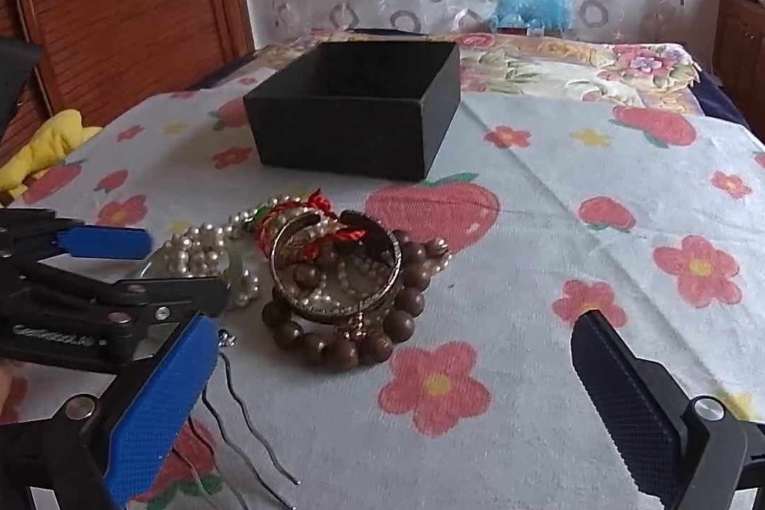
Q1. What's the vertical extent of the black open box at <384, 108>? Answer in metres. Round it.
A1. Its top is 0.06 m up.

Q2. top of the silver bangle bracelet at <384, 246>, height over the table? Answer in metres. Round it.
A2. Its top is 0.03 m up.

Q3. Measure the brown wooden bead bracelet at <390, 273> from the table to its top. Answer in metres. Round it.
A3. I'd say 0.02 m.

